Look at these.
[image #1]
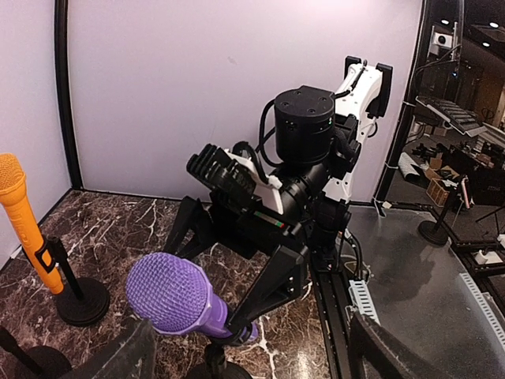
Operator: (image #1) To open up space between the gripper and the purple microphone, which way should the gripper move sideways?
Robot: right
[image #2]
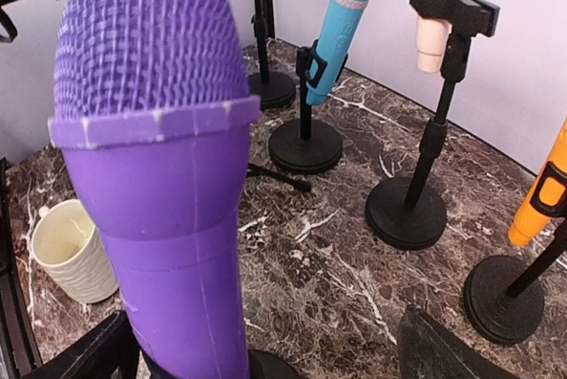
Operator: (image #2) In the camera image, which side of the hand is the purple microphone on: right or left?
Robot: left
